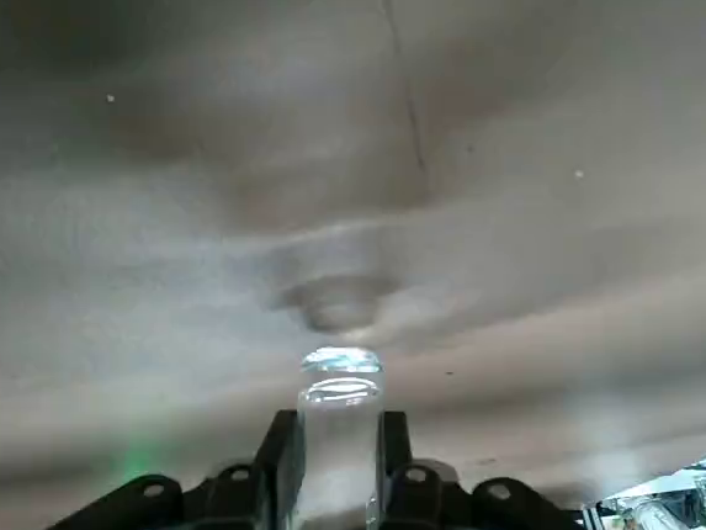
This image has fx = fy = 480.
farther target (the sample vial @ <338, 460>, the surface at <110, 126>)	The sample vial @ <338, 460>
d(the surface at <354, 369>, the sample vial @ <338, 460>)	28 millimetres
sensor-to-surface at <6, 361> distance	160 millimetres
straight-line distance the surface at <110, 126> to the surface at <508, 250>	99 millimetres
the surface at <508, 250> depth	131 millimetres
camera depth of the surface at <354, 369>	150 millimetres
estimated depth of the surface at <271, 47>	75 millimetres
